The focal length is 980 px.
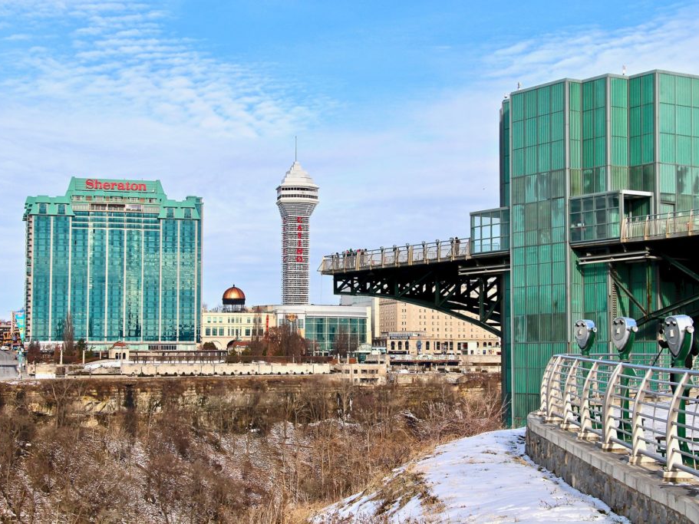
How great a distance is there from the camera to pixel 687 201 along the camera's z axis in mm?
40863

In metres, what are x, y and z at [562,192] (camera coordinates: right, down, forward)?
(9.05, -2.93, 41.48)

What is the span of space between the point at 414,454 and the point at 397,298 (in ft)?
93.7

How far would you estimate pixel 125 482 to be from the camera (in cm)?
6571

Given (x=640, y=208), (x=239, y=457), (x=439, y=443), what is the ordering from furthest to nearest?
(x=239, y=457) → (x=640, y=208) → (x=439, y=443)

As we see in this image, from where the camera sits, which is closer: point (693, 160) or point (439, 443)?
point (439, 443)

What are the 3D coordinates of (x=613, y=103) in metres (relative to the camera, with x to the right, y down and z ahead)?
(11.06, -6.65, 40.96)

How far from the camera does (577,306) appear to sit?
41.5 meters

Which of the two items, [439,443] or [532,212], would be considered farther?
[532,212]

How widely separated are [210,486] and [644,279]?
3532cm

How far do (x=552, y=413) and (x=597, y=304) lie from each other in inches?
904

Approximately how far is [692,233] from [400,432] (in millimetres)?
28686

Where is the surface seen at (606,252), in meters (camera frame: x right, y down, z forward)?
(10.60, -0.41, 40.34)

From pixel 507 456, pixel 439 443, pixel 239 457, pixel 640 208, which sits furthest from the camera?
pixel 239 457

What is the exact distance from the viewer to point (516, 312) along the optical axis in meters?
43.9

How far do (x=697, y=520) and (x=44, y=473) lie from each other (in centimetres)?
6282

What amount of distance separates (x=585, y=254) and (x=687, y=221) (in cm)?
526

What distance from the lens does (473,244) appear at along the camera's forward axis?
46382 millimetres

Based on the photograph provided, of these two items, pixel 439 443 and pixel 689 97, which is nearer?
pixel 439 443

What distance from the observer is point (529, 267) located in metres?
43.1

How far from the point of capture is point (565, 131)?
4138 cm

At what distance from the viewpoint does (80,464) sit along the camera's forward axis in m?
70.4

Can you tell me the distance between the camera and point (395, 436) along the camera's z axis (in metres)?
59.3
